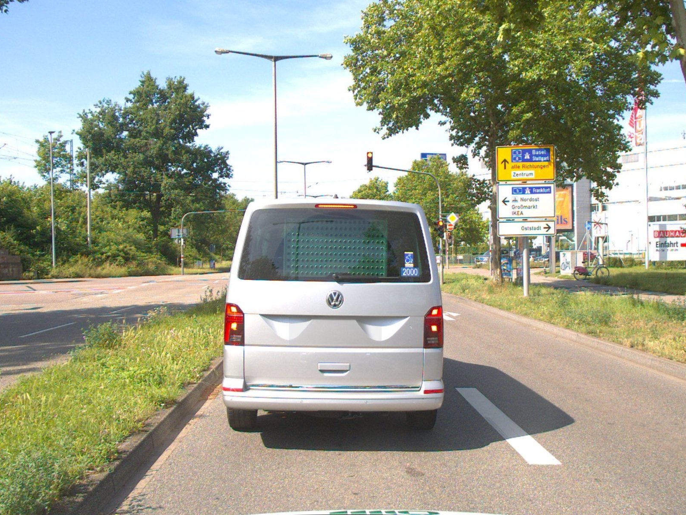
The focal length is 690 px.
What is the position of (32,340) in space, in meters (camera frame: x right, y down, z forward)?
(-6.22, 1.57, 13.92)

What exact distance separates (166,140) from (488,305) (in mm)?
65153

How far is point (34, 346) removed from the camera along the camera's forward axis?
1252 cm

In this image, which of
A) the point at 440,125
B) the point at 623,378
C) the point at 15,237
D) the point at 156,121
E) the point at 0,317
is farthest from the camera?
the point at 156,121

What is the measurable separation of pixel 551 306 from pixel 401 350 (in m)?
14.3

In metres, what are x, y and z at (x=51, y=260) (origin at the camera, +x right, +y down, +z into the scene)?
(-21.74, 0.23, 51.80)

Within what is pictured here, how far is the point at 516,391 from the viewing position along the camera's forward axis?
7988 millimetres

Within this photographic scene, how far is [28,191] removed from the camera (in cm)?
5994

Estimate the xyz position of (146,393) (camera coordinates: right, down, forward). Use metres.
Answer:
(-1.80, 1.19, 6.37)

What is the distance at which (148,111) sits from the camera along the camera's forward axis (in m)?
77.0

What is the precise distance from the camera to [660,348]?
34.0ft

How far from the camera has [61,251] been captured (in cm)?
5308

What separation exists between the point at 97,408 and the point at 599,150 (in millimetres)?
20308

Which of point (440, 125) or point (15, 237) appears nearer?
point (440, 125)

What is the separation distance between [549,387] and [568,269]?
31.4 metres

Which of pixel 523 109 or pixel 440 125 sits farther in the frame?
pixel 440 125

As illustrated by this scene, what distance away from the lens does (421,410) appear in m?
5.31

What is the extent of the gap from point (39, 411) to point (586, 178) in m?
23.3

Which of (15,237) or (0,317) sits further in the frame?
(15,237)

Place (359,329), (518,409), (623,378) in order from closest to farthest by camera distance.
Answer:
(359,329) < (518,409) < (623,378)

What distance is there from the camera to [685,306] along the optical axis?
15.3 m

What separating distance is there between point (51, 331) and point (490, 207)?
59.2ft

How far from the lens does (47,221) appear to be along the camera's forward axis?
53844 millimetres
